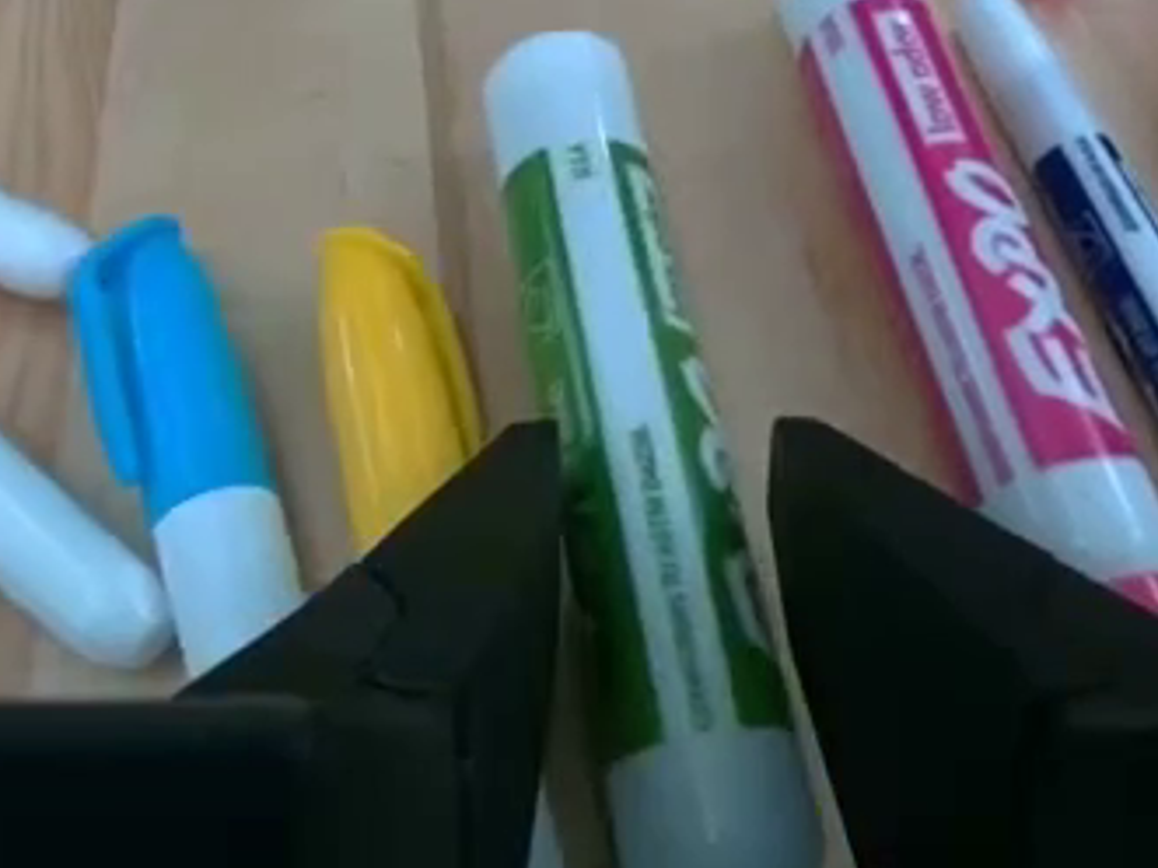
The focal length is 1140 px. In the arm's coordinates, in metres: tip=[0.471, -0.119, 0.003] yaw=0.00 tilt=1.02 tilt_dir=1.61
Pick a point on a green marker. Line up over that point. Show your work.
Green marker: at (634, 516)
Going straight down, the gripper lands at: (675, 477)
Offset right in the picture ≈ -0.004 m
Offset up in the picture ≈ -0.007 m
Picture right, in the arm's axes = (cos(yaw), sin(yaw)) = (cos(0.00), sin(0.00)) = (1.000, 0.000)
Picture up, in the arm's axes = (-sin(yaw), cos(yaw)) = (0.000, 1.000)
Move = offset right × picture right + offset up × picture up = -0.004 × (1.000, 0.000) + (-0.007) × (0.000, 1.000) = (-0.004, -0.007) m
New position = tip + move = (0.471, -0.119) + (-0.004, -0.007) = (0.467, -0.126) m
Distance to move = √((-0.004)² + (-0.007)²) = 0.008 m
Lined up before the move (within 0.02 m)? 0.008 < 0.02, so yes
